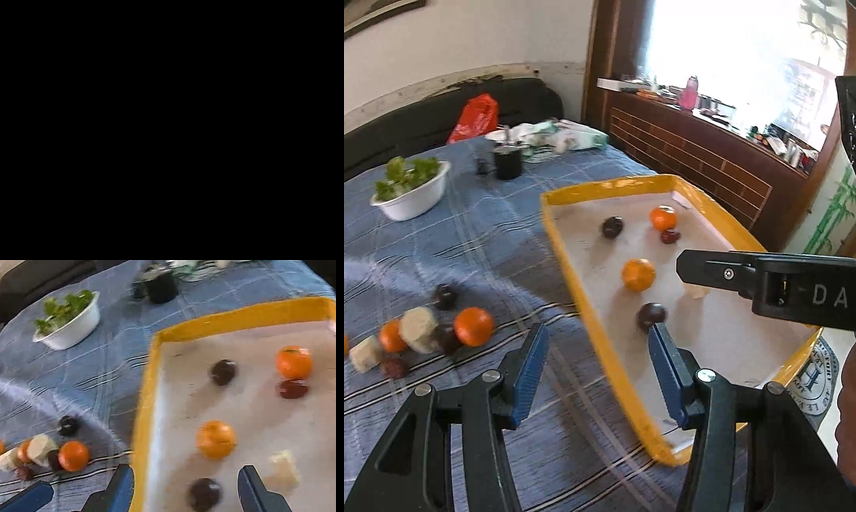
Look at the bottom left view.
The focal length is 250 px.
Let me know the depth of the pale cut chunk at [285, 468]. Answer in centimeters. 17.5 cm.
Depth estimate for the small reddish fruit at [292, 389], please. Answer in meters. 0.226 m.
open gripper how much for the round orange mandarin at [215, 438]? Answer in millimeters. 34 mm.
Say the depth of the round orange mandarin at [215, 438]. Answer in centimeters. 20.7 cm.
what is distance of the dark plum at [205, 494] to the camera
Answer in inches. 7.5 in.
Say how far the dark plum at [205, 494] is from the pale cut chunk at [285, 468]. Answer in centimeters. 6.6 cm.
